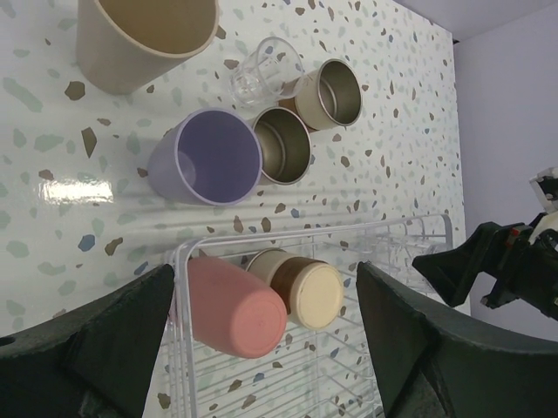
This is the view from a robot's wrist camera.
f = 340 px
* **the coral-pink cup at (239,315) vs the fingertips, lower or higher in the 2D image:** lower
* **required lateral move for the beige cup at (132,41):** left
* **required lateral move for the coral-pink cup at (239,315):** left
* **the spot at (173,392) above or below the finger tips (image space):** below
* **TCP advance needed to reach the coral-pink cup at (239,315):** 2.5 cm
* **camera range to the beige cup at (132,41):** 20.6 cm
